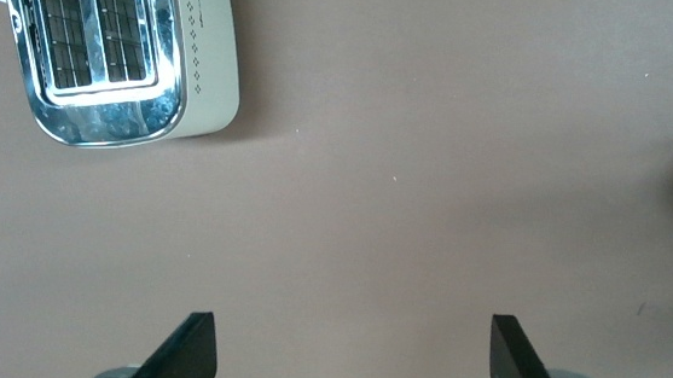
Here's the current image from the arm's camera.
Query: Compute the left/right, up/down and forward/back components of the move to the toaster seen at (106, 4), in the hand frame.
Result: The toaster seen at (106, 4) is 25.3 cm to the left, 19.1 cm up and 29.7 cm forward.
